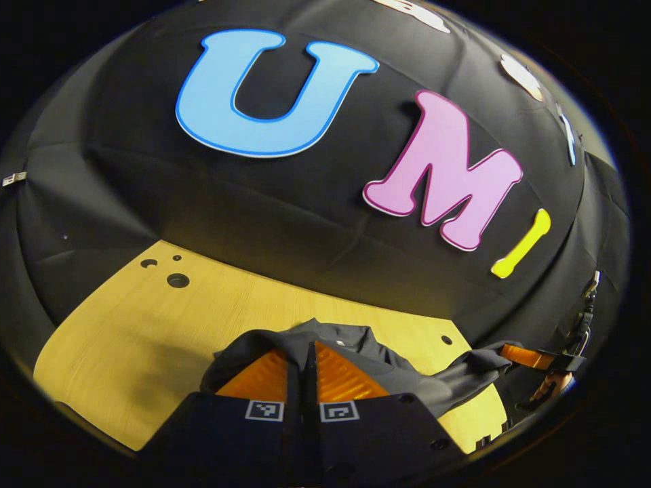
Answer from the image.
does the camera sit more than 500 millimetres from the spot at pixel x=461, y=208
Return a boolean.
False
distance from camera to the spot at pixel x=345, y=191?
373 millimetres
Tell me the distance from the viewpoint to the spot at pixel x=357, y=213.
408 millimetres
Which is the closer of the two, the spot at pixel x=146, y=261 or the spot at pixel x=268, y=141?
The spot at pixel x=268, y=141
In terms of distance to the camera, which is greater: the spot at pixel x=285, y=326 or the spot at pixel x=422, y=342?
The spot at pixel x=422, y=342
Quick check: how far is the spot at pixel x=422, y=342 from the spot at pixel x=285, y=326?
422 millimetres
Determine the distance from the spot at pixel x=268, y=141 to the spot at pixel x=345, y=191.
162 millimetres
